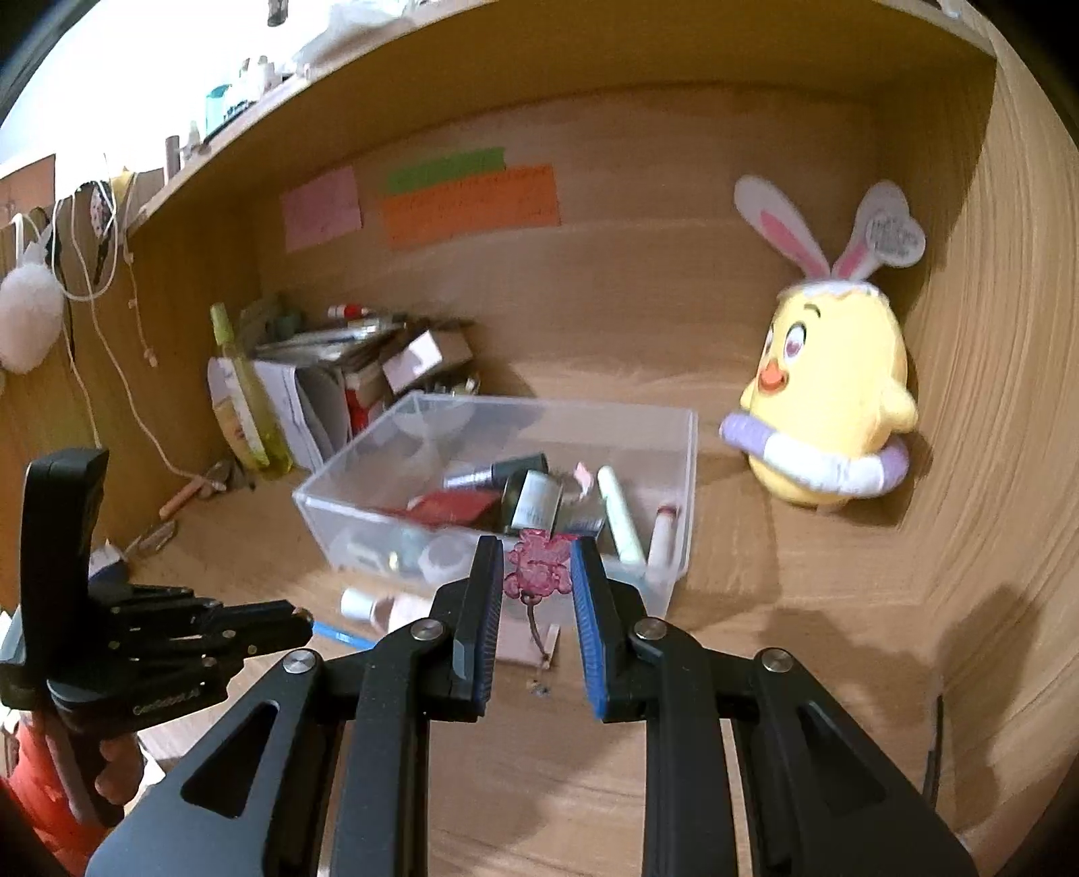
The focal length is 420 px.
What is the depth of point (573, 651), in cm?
22.5
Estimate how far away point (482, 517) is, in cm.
26.5
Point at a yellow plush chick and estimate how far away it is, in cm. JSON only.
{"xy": [829, 382], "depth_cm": 22.2}
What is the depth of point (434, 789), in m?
0.15
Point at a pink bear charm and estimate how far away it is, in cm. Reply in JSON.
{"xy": [541, 555], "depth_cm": 12.3}
